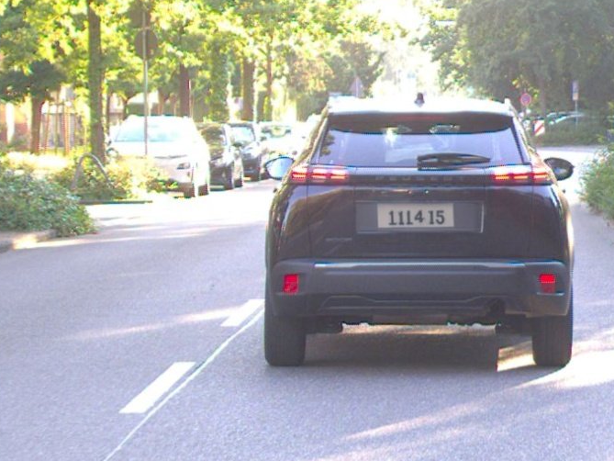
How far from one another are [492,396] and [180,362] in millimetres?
2620

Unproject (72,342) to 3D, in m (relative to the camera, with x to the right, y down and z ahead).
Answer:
(-1.50, 0.72, 20.29)

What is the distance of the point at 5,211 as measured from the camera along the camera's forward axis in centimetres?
3836

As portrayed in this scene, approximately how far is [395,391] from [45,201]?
2267 cm

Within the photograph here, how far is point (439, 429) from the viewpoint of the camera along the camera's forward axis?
1493 cm

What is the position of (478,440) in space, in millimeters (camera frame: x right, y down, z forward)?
(790, 960, 14469)

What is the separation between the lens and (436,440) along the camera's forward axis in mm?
14476

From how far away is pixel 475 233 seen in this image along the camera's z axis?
17013 mm

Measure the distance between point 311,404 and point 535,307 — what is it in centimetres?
302

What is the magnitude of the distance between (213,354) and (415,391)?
264cm

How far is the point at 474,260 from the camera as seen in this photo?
17059 mm

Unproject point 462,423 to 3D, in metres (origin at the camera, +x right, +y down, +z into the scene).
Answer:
(0.74, 0.92, 15.04)

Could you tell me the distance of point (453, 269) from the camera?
667 inches

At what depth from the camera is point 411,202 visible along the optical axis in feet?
56.1

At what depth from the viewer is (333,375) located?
17515mm

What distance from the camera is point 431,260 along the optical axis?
1699 centimetres

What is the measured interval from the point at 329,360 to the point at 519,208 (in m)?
1.42
